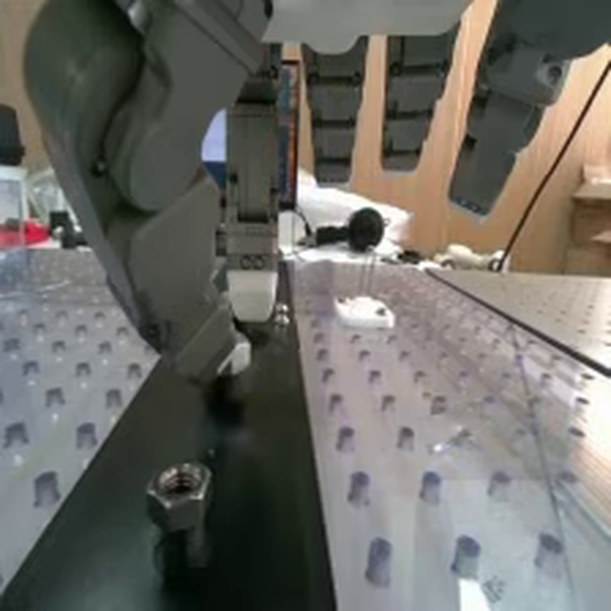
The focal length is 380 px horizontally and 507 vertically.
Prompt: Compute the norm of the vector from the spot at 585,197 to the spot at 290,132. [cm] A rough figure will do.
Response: 263 centimeters.

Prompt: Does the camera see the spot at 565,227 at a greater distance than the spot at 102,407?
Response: Yes.

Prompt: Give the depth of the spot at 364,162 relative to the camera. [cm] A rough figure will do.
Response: 254 centimeters.

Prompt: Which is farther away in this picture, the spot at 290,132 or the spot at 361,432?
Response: The spot at 290,132.

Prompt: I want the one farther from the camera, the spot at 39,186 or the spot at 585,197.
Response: The spot at 585,197.

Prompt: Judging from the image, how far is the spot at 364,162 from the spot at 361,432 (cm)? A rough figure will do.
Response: 254 centimeters.

